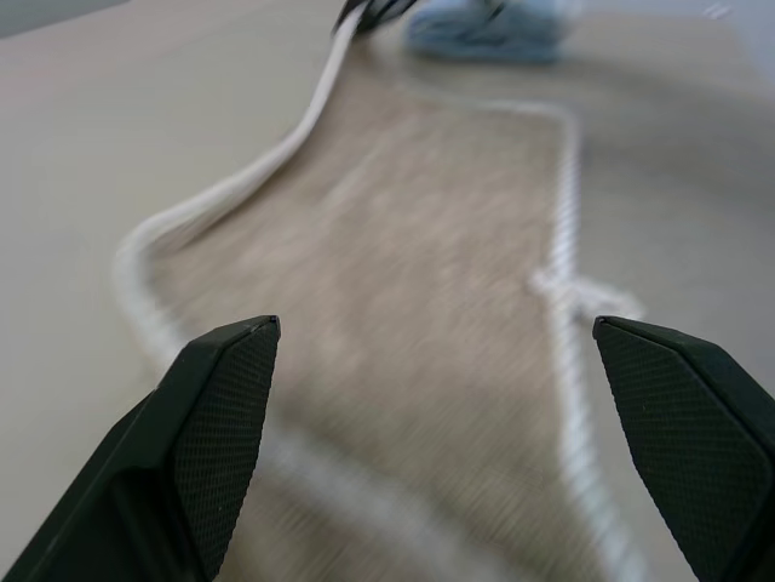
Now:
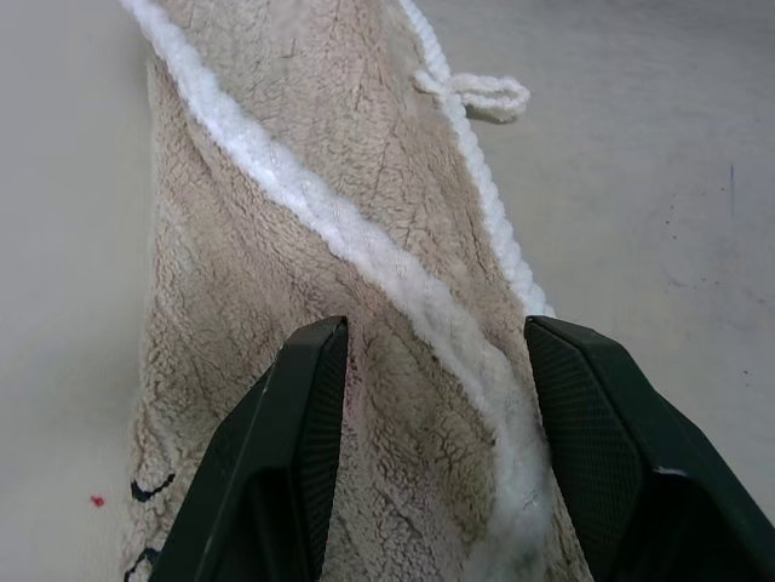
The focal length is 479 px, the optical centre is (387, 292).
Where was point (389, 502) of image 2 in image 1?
out of view
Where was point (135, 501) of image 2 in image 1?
out of view
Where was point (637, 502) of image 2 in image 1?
on the gripper
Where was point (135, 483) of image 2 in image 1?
out of view
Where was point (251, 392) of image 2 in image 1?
on the gripper
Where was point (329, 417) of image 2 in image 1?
on the gripper
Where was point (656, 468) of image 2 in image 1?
on the gripper
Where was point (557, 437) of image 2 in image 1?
on the gripper
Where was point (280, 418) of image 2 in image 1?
on the gripper
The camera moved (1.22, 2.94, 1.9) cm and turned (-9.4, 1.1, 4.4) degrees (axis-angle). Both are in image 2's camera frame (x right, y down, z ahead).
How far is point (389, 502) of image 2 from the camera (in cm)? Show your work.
Same point in image 1: out of view, so can't triangulate
Estimated depth ≈ 8.8 cm
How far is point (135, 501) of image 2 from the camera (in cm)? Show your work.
Same point in image 1: out of view, so can't triangulate
Estimated depth ≈ 8.8 cm
